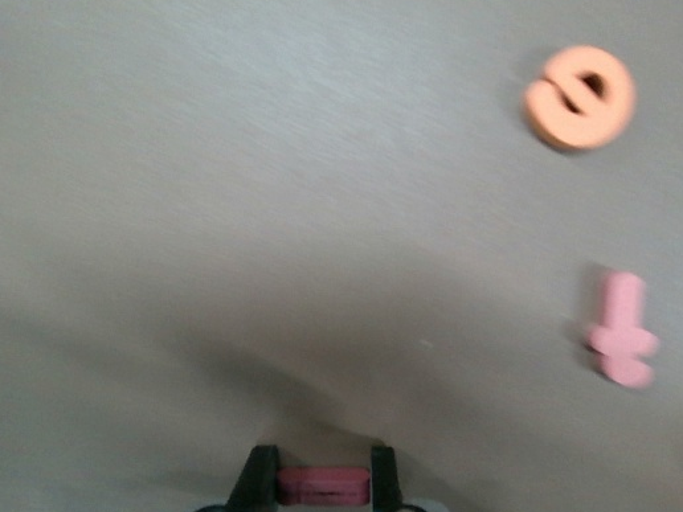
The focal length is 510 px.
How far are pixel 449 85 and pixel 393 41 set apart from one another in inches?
0.75

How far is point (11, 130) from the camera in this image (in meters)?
0.143

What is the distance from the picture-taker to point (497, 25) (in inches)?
5.57

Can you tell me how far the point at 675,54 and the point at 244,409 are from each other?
0.159m

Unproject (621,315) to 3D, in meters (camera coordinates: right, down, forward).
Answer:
(0.080, 0.017, 0.143)

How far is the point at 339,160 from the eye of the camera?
14.5cm

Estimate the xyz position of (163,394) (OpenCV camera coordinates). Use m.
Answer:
(-0.053, 0.041, 0.151)

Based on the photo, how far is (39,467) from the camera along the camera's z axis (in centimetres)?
15.3

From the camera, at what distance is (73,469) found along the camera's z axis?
153 mm

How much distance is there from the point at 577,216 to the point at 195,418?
5.01 inches

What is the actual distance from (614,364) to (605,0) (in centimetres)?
10.2

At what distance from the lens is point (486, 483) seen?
0.508 feet

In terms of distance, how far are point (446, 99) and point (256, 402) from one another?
0.338ft

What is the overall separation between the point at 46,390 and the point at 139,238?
54 millimetres

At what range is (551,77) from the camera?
137 mm

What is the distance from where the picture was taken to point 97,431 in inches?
5.99

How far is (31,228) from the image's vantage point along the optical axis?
0.146 meters

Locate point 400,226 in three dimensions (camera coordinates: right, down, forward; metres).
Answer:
(0.017, -0.008, 0.147)
